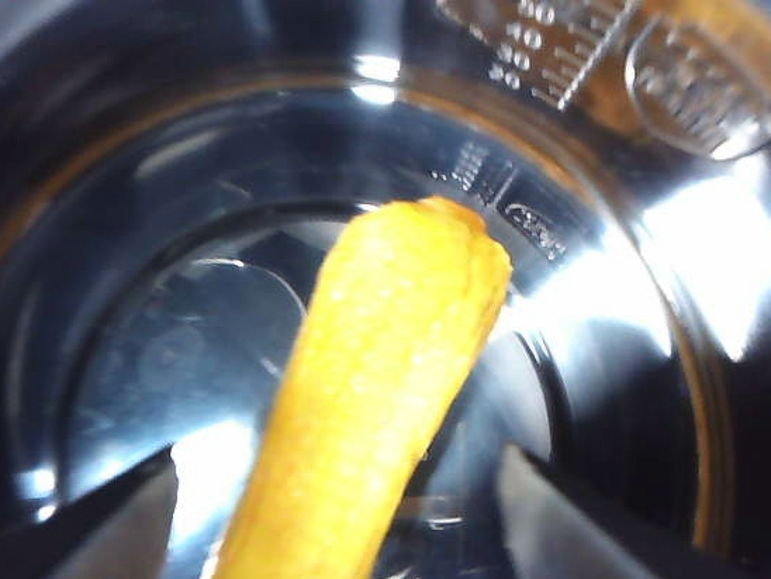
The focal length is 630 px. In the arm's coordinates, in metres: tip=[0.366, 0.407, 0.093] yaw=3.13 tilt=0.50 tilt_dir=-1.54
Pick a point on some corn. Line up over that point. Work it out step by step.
Corn: at (353, 450)
Going straight down, the gripper lands at: (343, 459)
Offset right in the picture ≈ 0.003 m
Offset up in the picture ≈ 0.003 m
Picture right, in the arm's axes = (cos(yaw), sin(yaw)) = (cos(3.13), sin(3.13)) = (-1.000, 0.012)
Picture up, in the arm's axes = (-sin(yaw), cos(yaw)) = (-0.012, -1.000)
Move = offset right · picture right + offset up · picture up = 0.003 · (-1.000, 0.012) + 0.003 · (-0.012, -1.000) = (-0.003, -0.003) m
Target = tip + move = (0.366, 0.407) + (-0.003, -0.003) = (0.363, 0.404) m
Length of the move = √((-0.003)² + (-0.003)²) = 0.004 m
Already lined up (within 0.02 m)? 0.004 < 0.02, so yes
